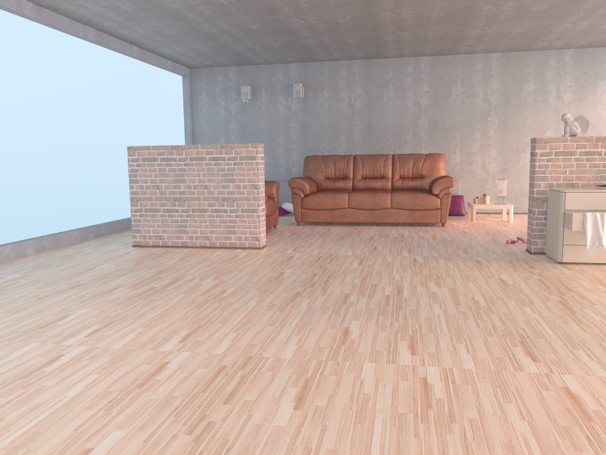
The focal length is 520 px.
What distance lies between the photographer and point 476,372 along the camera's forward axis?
2.18 meters

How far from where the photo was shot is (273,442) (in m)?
1.66

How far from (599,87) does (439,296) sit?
244 inches

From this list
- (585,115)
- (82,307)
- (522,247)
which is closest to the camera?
(82,307)

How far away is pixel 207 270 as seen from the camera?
4.31 meters

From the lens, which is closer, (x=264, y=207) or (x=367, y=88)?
(x=264, y=207)

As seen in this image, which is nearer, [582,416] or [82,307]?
[582,416]

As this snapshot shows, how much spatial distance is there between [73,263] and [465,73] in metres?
6.33

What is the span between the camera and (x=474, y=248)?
17.0 ft

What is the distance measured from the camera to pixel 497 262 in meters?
4.48

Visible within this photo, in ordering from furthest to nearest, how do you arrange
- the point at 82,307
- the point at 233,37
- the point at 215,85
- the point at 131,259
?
1. the point at 215,85
2. the point at 233,37
3. the point at 131,259
4. the point at 82,307

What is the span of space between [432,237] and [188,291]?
3218mm

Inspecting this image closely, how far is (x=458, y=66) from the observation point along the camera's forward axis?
26.7 ft

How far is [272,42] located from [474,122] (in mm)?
3394

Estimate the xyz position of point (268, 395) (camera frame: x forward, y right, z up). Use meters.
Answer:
(1.99, -0.13, -0.64)

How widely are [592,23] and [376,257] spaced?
4239 mm

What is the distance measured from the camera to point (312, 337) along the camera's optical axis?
2641 millimetres

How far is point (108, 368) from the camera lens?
228cm

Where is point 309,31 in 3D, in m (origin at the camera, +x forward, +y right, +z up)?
(6.53, 0.08, 2.43)

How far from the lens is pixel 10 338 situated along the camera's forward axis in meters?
2.69

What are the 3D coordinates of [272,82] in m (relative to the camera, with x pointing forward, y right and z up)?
(8.73, -0.51, 2.42)

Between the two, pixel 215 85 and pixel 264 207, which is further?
pixel 215 85

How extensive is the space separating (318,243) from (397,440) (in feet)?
13.0
